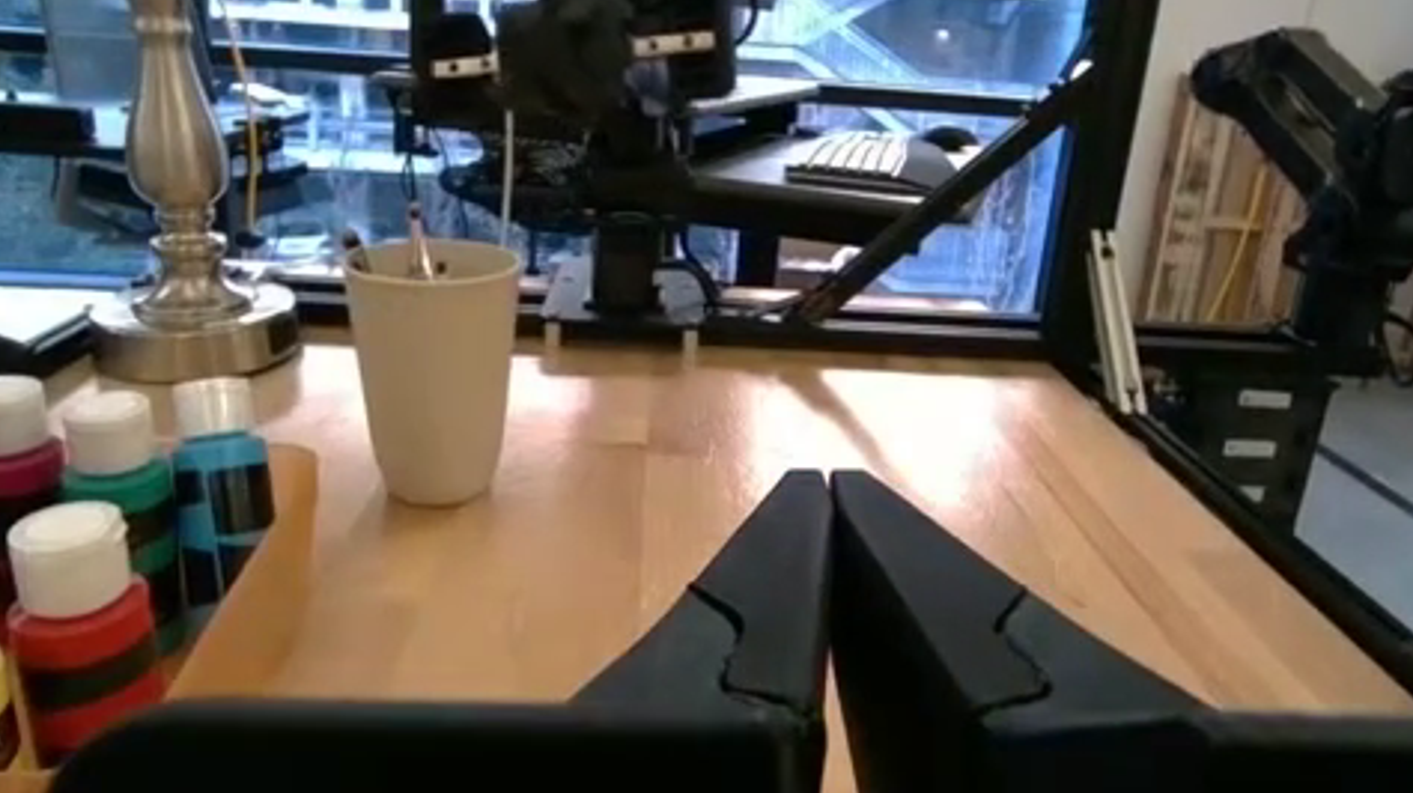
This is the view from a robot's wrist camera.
the pale round cup camera range ... 17.8 inches
the teal bottle at 114,463 camera range ... 13.3 inches
length (the pale round cup) ... 5.4 inches
grip width for the pale round cup ... 2.7 inches
